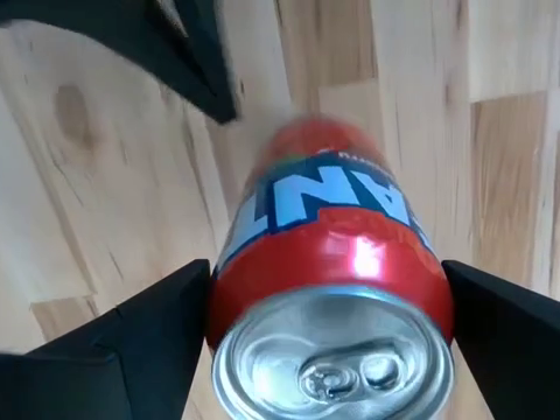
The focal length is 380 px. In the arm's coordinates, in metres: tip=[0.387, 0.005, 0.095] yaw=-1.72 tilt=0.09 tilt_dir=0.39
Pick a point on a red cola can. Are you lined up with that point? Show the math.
Red cola can: at (329, 331)
Where the gripper would land: (335, 275)
Offset right in the image ≈ -0.002 m
Offset up in the image ≈ 0.001 m
Image right, in the arm's axes = (cos(yaw), sin(yaw)) = (cos(-1.72), sin(-1.72)) = (-0.149, -0.989)
Image up, in the arm's axes = (-sin(yaw), cos(yaw)) = (0.989, -0.149)
Move = offset right · image right + offset up · image up = -0.002 · (-0.149, -0.989) + 0.001 · (0.989, -0.149) = (0.001, 0.002) m
Target = tip + move = (0.387, 0.005) + (0.001, 0.002) = (0.388, 0.007) m
Distance to move = √(0.001² + 0.002²) = 0.002 m
Lined up (within 0.02 m)? 0.002 < 0.02, so yes
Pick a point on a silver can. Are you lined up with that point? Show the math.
Silver can: at (334, 354)
Where the gripper would land: (335, 275)
Offset right in the image ≈ -0.001 m
Offset up in the image ≈ -0.005 m
Image right, in the arm's axes = (cos(yaw), sin(yaw)) = (cos(-1.72), sin(-1.72)) = (-0.149, -0.989)
Image up, in the arm's axes = (-sin(yaw), cos(yaw)) = (0.989, -0.149)
Move = offset right · image right + offset up · image up = -0.001 · (-0.149, -0.989) + (-0.005) · (0.989, -0.149) = (-0.005, 0.002) m
Target = tip + move = (0.387, 0.005) + (-0.005, 0.002) = (0.382, 0.007) m
Distance to move = √((-0.005)² + 0.002²) = 0.005 m
Lined up (within 0.02 m)? 0.005 < 0.02, so yes
